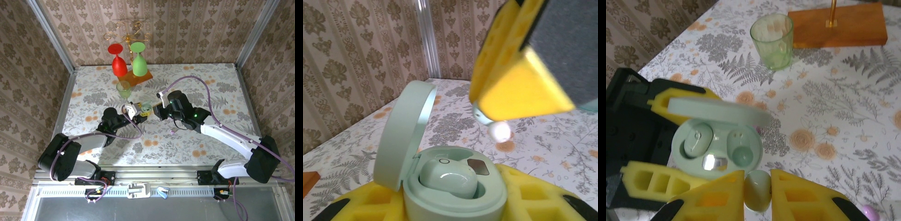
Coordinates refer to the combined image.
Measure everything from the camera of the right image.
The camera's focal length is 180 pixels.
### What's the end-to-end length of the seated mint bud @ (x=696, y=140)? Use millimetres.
~23 mm

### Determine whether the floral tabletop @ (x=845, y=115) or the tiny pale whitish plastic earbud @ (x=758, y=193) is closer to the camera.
The tiny pale whitish plastic earbud

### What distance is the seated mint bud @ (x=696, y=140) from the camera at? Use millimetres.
~113 mm

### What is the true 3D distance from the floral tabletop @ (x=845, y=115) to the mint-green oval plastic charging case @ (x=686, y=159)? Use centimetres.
~28.9 cm

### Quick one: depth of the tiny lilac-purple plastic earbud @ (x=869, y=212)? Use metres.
~0.232 m

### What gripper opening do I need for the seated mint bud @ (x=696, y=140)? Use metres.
~0.015 m

